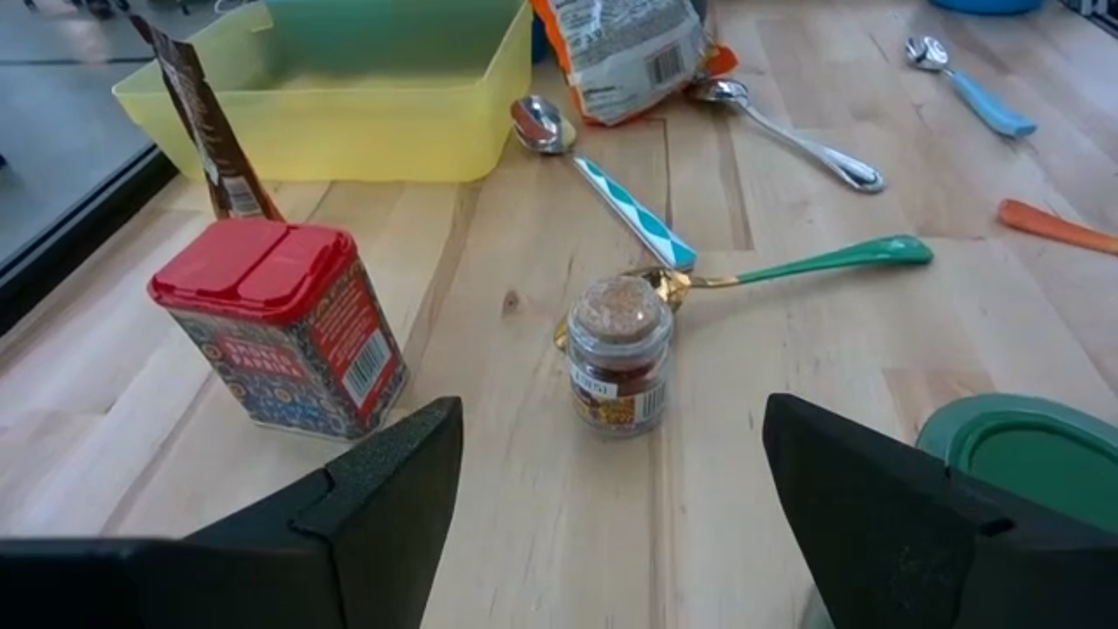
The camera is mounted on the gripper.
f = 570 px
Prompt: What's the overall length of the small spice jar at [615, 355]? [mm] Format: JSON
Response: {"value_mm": 64}

